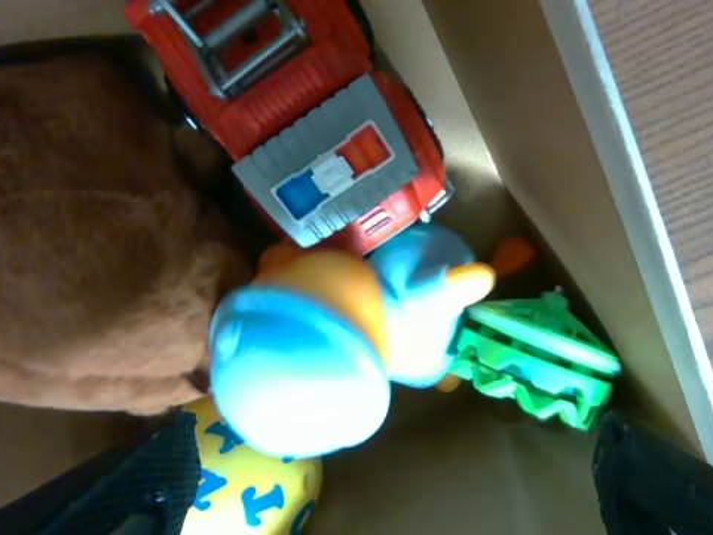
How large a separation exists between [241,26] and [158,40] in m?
0.021

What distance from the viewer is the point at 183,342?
0.131 m

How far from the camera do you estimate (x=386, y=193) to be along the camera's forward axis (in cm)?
11.7

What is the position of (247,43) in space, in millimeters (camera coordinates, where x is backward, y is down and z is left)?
(-115, -53, 25)

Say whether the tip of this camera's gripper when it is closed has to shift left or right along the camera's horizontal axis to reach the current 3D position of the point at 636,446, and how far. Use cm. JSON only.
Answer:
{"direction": "right", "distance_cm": 4.2}

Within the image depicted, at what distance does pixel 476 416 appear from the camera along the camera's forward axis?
0.619 ft

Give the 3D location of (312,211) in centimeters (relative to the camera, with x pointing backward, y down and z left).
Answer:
(-11.8, -1.3, 1.0)

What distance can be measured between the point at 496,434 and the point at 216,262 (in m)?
0.118

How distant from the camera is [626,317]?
11.7 centimetres

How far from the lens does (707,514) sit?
6.0cm

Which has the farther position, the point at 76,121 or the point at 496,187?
the point at 496,187

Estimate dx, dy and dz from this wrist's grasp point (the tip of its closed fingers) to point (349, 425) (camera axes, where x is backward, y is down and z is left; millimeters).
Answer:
(-24, 5, 7)

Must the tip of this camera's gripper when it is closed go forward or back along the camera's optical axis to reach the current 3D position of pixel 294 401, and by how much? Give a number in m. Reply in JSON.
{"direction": "forward", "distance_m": 0.022}

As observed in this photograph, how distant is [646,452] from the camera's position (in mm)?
75

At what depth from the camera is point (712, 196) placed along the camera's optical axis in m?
0.190

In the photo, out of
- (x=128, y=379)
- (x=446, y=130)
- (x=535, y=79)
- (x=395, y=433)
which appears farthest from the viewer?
(x=395, y=433)

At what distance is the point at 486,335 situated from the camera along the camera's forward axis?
14.4 centimetres

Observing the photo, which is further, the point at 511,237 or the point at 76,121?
the point at 511,237

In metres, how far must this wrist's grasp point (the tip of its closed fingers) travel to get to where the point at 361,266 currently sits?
0.048

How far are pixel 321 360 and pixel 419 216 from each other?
54mm

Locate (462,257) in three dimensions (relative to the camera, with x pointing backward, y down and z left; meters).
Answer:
(-0.151, -0.003, -0.034)

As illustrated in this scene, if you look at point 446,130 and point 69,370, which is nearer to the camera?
point 69,370

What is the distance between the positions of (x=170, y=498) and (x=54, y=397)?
5.5cm

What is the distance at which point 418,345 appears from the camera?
14.5 cm

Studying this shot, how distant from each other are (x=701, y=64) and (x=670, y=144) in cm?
3.1

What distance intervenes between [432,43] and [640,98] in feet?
0.279

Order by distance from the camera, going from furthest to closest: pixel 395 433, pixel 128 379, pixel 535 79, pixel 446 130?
pixel 395 433 → pixel 446 130 → pixel 128 379 → pixel 535 79
